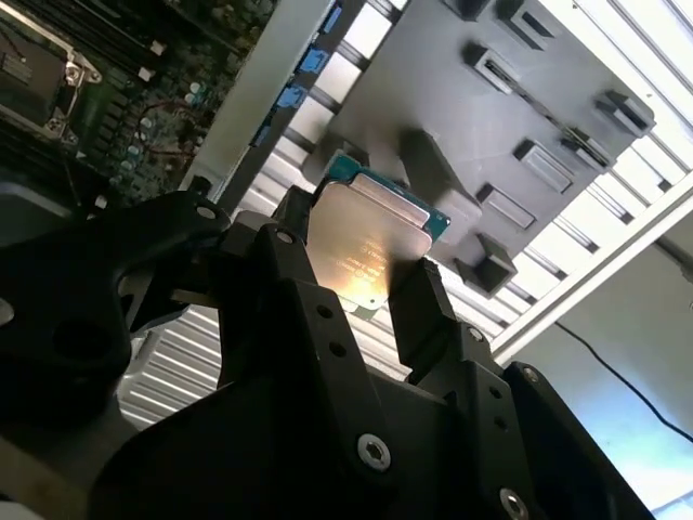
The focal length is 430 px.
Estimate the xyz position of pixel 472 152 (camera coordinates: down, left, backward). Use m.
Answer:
(-0.090, -0.107, -0.361)

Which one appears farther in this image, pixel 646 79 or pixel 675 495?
pixel 675 495

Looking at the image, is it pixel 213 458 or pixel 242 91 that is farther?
pixel 242 91

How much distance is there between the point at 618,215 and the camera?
40.2cm

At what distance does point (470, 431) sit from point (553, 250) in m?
0.390

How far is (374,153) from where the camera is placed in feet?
1.186

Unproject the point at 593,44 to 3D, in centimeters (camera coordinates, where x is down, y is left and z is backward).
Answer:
(-16.5, -19.1, -32.6)

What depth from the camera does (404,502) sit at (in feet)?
0.212

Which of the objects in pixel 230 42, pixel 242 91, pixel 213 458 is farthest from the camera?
pixel 230 42

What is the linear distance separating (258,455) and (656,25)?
0.411 meters

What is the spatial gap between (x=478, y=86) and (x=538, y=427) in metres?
0.298

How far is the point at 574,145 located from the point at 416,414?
0.334 metres

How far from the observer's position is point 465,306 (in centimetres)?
45.7

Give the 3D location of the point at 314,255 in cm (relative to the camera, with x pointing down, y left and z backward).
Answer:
(-0.1, 1.0, -14.5)

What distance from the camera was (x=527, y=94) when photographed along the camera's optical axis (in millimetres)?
335

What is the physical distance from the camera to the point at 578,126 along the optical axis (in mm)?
349

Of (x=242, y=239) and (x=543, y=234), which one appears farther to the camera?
(x=543, y=234)

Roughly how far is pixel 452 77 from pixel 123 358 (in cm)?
33.0

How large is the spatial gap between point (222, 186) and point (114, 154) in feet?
0.644

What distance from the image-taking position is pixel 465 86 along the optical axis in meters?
0.334

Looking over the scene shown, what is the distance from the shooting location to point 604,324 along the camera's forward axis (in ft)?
2.280

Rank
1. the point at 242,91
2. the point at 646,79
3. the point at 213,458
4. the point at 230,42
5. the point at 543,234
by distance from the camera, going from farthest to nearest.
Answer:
the point at 543,234
the point at 646,79
the point at 230,42
the point at 242,91
the point at 213,458

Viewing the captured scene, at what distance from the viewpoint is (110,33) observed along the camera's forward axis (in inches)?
11.60
